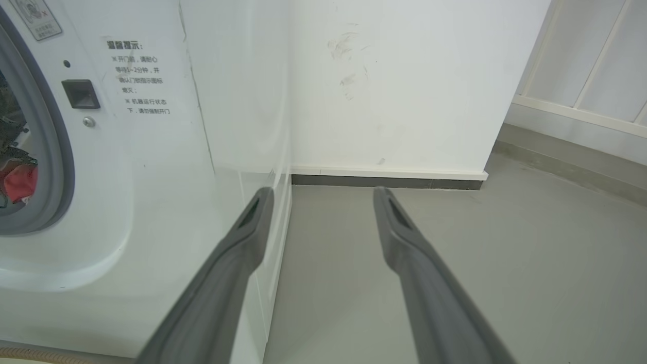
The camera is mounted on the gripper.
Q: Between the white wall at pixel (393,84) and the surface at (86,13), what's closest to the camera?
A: surface at (86,13)
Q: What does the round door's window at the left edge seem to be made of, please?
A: Clear glass or plastic
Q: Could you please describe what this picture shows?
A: Two dark gripper fingers point toward a plain grey floor and a scuffed white panel, with a white front-loading washing machine on the left.
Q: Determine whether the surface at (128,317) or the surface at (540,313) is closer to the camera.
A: surface at (128,317)
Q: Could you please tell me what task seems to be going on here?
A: The gripper is empty beside a machine with laundry inside, so it may be a laundry task, but the exact task isn't clear.
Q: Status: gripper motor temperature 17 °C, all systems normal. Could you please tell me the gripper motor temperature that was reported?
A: 17 °C
